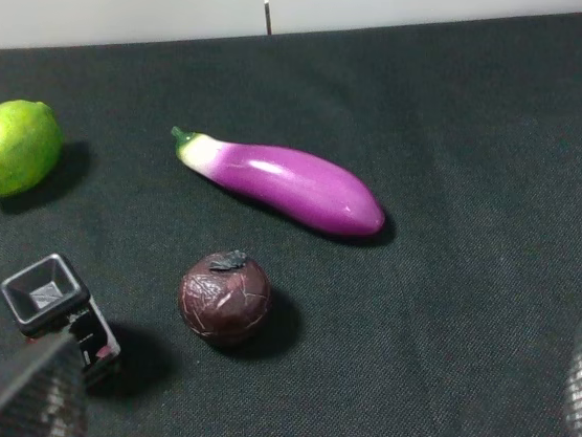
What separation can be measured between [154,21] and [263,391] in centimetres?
42.2

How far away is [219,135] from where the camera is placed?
560mm

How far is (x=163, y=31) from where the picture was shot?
0.668m

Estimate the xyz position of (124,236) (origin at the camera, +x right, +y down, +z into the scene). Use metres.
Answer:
(-0.126, 0.013, 0.489)

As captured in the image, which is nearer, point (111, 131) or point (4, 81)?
point (111, 131)

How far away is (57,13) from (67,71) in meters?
0.068

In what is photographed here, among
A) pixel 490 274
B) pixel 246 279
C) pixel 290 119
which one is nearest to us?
pixel 246 279

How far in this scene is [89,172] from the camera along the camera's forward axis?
537mm

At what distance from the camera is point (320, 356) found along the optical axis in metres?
0.413

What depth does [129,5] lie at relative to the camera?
64.6cm

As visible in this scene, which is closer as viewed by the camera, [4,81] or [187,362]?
[187,362]

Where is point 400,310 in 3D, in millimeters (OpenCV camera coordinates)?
(74, 63, 433)

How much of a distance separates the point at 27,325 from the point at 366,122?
32.9 cm

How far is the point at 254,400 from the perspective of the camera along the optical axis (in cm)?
39.6

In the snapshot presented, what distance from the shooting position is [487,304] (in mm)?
432

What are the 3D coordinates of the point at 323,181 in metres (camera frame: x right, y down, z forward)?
(0.024, -0.026, 0.458)

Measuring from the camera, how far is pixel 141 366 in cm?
41.6

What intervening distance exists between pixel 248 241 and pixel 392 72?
239 mm

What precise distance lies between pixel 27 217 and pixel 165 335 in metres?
0.163

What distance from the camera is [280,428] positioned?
38.4 centimetres

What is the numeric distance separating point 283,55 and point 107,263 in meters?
0.284

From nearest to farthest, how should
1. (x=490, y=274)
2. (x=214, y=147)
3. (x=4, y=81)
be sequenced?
(x=490, y=274), (x=214, y=147), (x=4, y=81)
